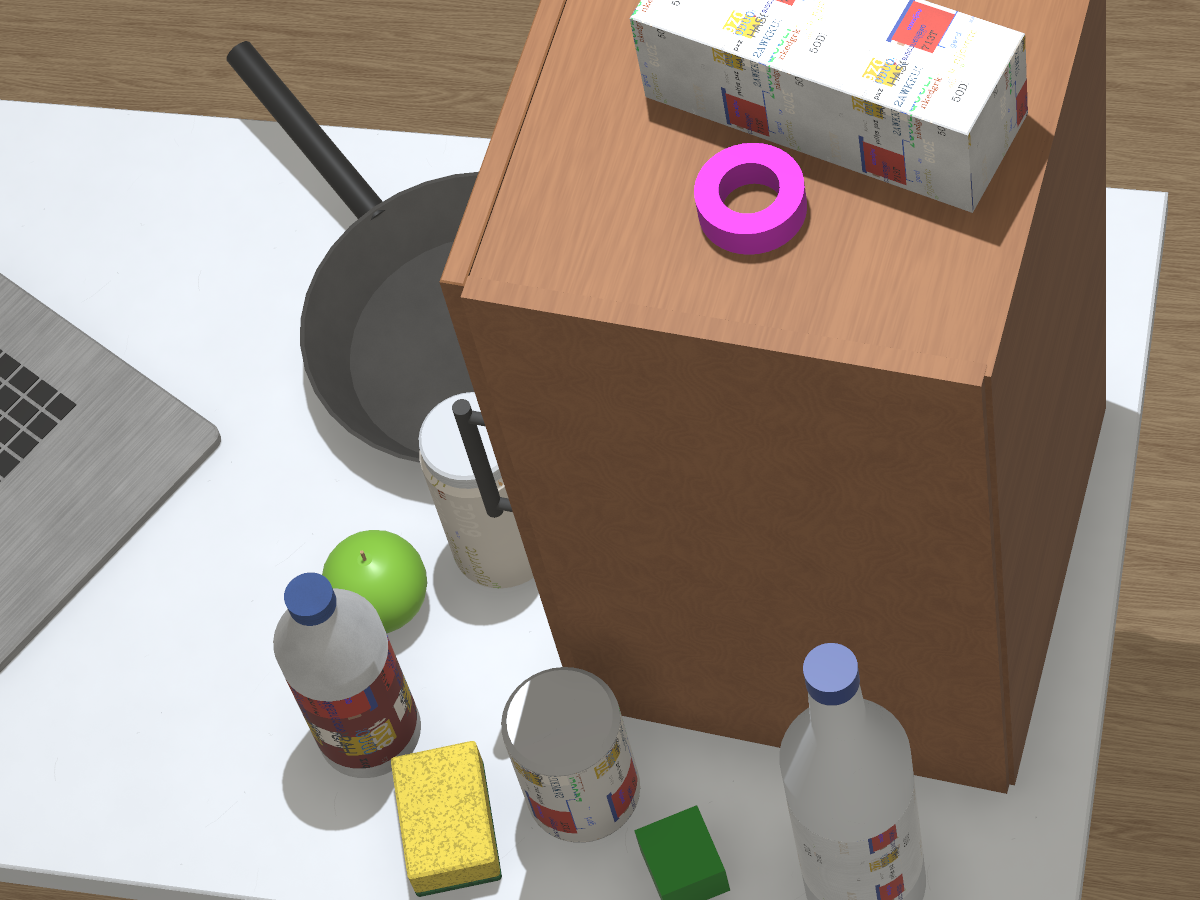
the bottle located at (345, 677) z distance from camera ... 2.01 m.
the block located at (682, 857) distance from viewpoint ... 2.04 m.
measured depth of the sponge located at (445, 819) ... 2.07 m.
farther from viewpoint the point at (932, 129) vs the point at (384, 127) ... The point at (384, 127).
